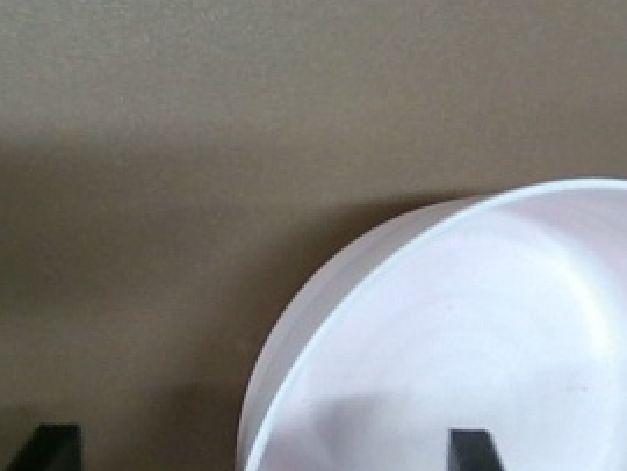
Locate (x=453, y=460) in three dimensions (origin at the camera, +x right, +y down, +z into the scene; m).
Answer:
(0.023, 0.036, 0.149)

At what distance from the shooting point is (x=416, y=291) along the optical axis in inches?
7.45

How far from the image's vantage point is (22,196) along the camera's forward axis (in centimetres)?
16.6

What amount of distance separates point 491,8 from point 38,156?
0.315 ft

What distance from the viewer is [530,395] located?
205 millimetres

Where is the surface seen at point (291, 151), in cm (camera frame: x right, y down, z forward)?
(-0.4, -1.7, 17.9)

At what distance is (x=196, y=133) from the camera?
0.566 feet

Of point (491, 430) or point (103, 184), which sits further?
point (491, 430)

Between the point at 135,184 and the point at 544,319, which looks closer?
the point at 135,184

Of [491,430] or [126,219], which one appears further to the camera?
[491,430]

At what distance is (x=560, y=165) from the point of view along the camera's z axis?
198mm

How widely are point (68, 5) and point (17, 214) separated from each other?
0.040m

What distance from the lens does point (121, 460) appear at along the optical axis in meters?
0.183

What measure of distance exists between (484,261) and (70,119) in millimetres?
89

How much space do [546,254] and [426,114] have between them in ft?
0.133

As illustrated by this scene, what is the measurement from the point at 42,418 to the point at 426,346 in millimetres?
78

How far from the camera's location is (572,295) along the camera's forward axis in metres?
0.200

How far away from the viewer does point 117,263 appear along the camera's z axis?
0.570 ft

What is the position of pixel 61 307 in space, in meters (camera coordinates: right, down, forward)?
(-0.047, 0.013, 0.173)

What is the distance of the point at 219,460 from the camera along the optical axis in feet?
0.621

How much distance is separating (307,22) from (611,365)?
0.104 meters
